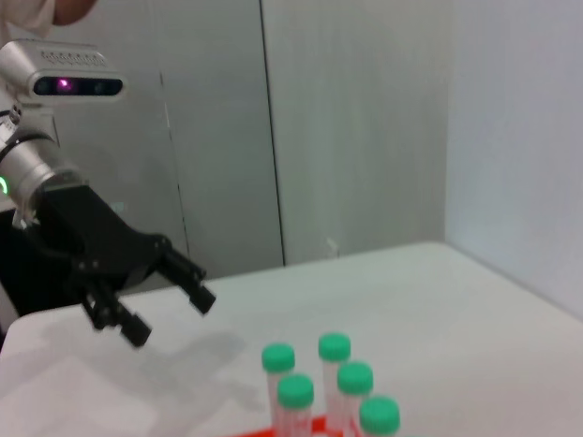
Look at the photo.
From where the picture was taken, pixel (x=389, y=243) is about 130 cm away.
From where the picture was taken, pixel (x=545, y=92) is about 60 cm away.
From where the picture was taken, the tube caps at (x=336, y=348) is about 35 cm away.
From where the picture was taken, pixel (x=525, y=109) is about 63 cm away.
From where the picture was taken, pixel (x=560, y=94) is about 58 cm away.
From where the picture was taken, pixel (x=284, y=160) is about 179 cm away.
